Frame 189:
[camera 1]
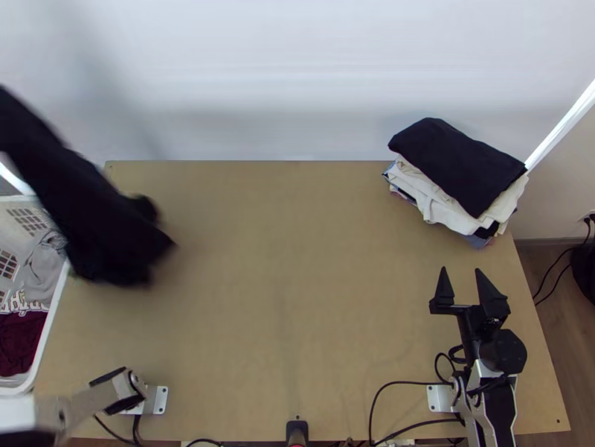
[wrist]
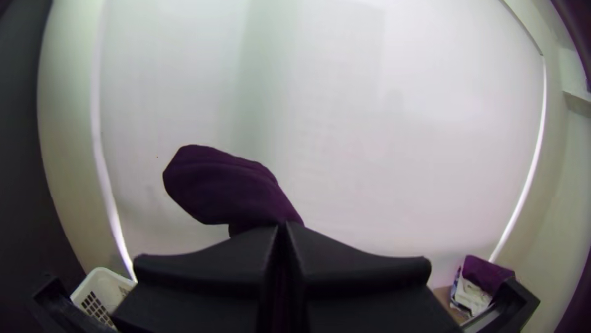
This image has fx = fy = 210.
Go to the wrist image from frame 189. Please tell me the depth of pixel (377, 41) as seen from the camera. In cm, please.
42.4 cm
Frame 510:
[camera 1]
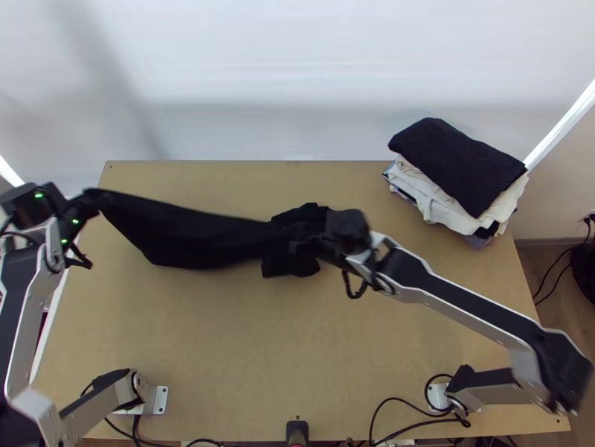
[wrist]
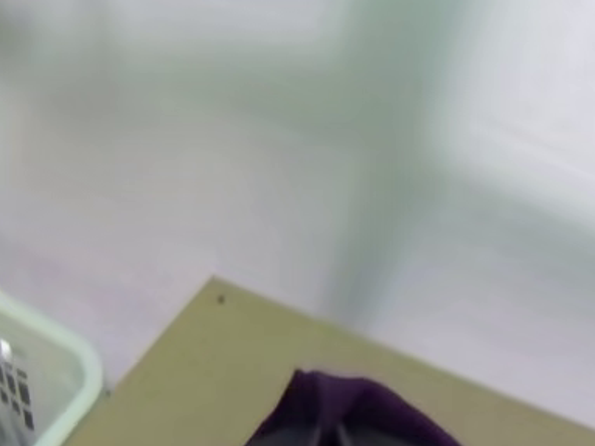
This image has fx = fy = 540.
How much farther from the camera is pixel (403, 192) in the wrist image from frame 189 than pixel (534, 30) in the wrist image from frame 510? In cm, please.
18.1 cm
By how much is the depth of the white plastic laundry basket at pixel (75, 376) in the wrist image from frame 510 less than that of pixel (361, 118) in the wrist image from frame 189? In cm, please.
8.7 cm
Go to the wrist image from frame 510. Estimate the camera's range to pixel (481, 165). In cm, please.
46.7 cm
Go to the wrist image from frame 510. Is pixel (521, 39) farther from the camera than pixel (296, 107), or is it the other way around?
Pixel (296, 107)
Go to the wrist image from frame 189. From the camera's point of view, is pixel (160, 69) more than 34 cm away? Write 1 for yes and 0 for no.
1
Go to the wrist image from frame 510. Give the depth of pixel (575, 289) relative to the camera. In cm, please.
48.3 cm
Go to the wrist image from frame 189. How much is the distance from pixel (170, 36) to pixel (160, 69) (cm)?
9.4 cm
